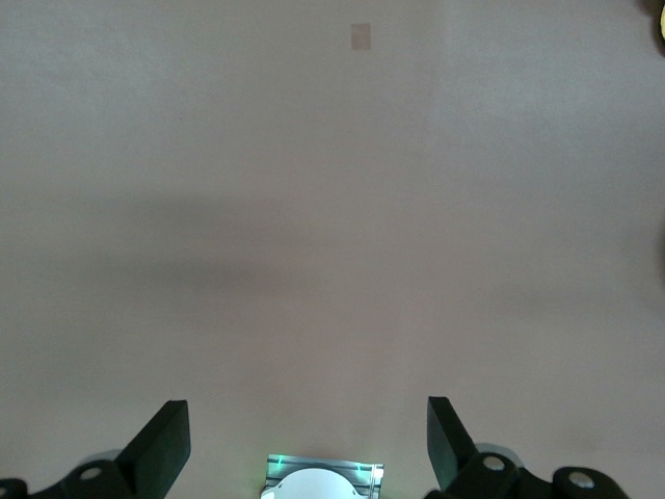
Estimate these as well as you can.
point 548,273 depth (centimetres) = 56.5
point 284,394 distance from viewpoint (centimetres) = 63.8
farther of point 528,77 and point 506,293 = point 506,293
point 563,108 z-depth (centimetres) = 50.3
